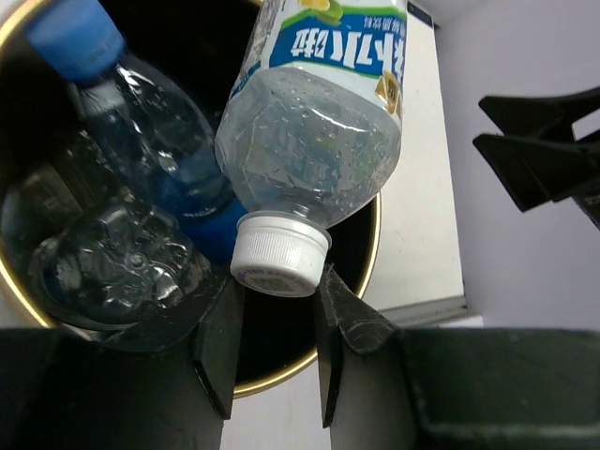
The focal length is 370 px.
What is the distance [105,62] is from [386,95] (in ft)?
0.38

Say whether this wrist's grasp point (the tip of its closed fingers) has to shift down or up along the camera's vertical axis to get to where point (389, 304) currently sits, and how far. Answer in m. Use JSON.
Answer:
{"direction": "down", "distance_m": 0.123}

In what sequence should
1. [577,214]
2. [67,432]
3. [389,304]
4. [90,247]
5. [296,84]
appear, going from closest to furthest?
[67,432] < [296,84] < [90,247] < [389,304] < [577,214]

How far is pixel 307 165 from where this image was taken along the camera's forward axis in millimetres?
113

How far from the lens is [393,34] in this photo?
121 mm

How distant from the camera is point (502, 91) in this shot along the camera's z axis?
0.85 meters

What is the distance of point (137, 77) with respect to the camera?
0.16m

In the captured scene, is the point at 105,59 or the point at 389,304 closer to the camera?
the point at 105,59

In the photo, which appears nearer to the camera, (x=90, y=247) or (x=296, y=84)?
(x=296, y=84)

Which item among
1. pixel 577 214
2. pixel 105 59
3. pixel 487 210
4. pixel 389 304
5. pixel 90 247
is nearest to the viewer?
pixel 105 59

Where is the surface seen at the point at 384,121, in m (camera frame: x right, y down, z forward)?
(0.029, -0.034, 0.116)

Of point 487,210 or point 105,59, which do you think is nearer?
point 105,59

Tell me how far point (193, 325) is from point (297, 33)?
91 millimetres

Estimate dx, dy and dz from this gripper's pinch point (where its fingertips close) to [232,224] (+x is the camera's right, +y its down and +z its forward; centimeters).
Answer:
(-3.1, -1.9, 7.2)

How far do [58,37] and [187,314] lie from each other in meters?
0.13

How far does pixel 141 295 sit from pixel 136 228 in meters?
0.04

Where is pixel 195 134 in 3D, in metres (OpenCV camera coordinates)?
(-0.051, -0.049, 0.193)

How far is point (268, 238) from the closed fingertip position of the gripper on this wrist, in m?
0.04

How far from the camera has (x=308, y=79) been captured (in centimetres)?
10.9

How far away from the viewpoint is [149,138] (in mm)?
178

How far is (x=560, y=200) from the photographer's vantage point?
311 millimetres

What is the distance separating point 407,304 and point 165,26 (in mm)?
643

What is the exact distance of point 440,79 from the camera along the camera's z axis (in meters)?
0.97

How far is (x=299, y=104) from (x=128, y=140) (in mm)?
103

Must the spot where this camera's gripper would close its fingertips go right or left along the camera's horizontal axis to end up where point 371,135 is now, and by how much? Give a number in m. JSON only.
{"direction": "right", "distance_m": 0.030}

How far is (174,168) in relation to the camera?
0.19m

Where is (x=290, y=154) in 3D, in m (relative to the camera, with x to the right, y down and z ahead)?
(-0.001, -0.023, 0.113)
